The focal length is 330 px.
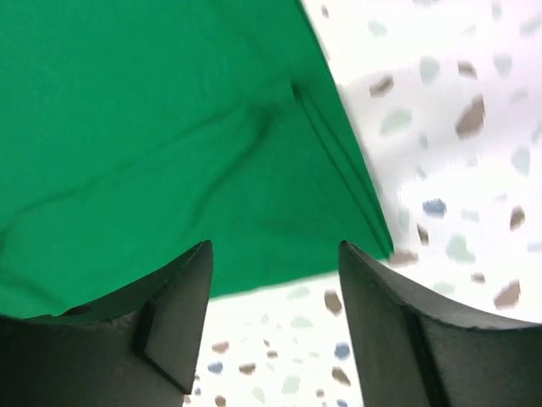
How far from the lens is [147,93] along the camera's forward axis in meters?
0.230

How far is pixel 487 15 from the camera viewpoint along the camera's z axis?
0.171 metres

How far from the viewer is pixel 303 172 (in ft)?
0.727

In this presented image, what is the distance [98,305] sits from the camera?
77 millimetres

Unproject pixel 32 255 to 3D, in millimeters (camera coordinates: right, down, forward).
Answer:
(-233, 45, 313)

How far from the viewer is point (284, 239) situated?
0.242 metres

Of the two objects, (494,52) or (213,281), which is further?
(213,281)

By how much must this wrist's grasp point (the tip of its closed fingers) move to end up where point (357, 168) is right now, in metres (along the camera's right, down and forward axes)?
(0.052, -0.044, 0.063)

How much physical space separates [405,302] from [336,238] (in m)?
0.151

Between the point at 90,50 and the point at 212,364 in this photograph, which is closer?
the point at 90,50

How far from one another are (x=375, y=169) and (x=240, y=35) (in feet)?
0.385

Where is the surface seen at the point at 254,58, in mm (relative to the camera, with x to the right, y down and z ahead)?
(-14, -93, 205)

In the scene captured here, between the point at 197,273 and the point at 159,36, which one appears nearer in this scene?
the point at 197,273

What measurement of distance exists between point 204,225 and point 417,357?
0.207m

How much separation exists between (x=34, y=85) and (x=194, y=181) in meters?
0.145

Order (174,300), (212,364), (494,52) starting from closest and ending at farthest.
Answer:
(174,300) < (494,52) < (212,364)

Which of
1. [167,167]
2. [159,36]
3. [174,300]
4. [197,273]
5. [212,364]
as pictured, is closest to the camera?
[174,300]

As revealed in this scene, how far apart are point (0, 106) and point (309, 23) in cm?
25.3

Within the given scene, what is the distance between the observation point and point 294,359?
0.918 ft

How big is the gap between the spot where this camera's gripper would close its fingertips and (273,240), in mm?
95

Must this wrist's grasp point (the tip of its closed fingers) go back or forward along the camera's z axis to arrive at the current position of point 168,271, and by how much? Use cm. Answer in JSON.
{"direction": "back", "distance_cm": 4.5}

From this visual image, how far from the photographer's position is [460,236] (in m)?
0.212

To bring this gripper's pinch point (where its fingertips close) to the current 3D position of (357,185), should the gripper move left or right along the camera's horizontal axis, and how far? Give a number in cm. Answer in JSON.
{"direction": "right", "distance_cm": 5.3}

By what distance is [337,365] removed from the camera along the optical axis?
27.1cm

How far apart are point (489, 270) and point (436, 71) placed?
5.14 inches

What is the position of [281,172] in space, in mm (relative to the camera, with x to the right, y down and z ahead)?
(3, -24, 225)

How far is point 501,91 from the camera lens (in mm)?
181
